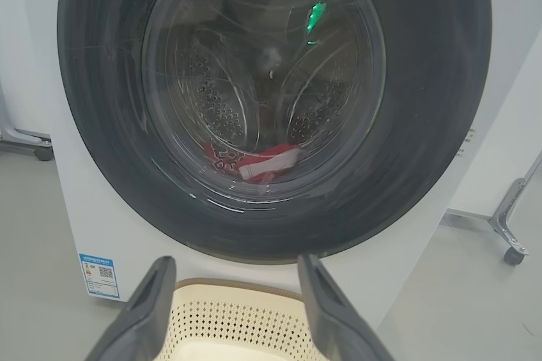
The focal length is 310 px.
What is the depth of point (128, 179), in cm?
36.2
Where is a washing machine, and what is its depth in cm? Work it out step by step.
Location: (261, 107)
Opposite edges: (55, 155), (471, 155)
Size in the image = 471 − 55 = 416 px
Physical size ≈ 48.8 cm
Depth = focal length × physical size / size in the image = 310 × 48.8 / 416 = 36.4 cm
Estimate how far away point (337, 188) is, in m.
0.342
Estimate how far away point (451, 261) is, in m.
0.779
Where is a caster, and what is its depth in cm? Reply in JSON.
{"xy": [514, 255], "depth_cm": 79.3}
